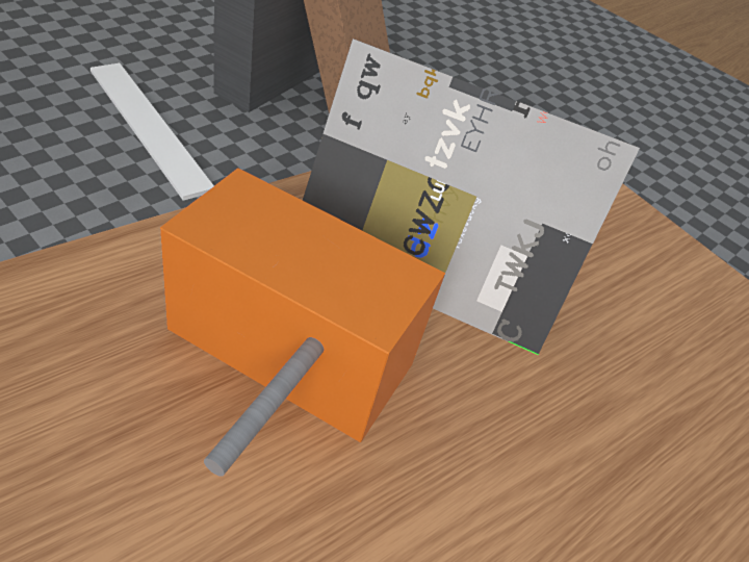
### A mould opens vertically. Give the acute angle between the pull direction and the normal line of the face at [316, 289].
Approx. 0 deg

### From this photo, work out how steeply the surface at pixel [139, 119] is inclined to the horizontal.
Approx. 0 deg

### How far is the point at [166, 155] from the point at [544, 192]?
Approx. 22.2cm

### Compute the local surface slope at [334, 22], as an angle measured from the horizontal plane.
Approx. 90 deg

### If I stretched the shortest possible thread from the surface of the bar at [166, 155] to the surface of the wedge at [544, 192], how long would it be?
Approx. 5.8cm

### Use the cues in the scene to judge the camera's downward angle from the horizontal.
Approx. 45 deg

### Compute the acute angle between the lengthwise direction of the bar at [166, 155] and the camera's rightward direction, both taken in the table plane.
Approx. 55 deg

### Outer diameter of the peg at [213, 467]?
Approx. 0.8cm

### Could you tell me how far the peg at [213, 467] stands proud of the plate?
Approx. 6.3cm

